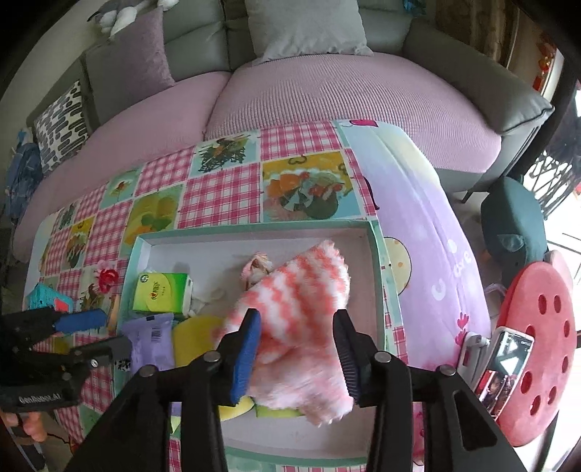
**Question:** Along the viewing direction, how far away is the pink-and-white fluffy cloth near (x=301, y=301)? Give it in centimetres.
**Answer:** About 15.7 centimetres from the camera.

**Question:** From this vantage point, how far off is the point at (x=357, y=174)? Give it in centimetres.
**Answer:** Approximately 26.9 centimetres.

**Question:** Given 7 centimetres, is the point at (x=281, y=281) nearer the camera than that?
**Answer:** nope

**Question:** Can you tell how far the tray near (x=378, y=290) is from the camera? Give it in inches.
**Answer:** 7.3 inches, roughly.

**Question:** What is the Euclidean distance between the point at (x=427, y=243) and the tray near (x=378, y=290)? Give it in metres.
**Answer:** Just about 0.095 metres.

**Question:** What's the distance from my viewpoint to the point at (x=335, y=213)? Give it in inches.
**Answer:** Somewhere near 9.8 inches.

